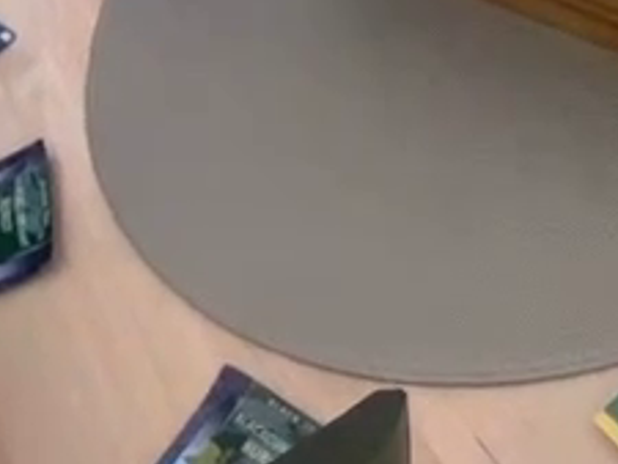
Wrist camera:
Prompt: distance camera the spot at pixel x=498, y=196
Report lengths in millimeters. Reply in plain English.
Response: Around 317 millimeters.

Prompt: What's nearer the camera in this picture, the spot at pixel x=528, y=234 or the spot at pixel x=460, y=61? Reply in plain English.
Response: The spot at pixel x=528, y=234 sits closer.

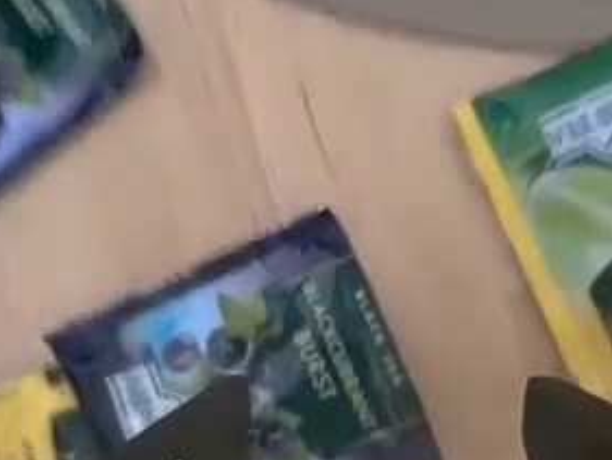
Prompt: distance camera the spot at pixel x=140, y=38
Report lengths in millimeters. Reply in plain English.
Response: Around 180 millimeters.

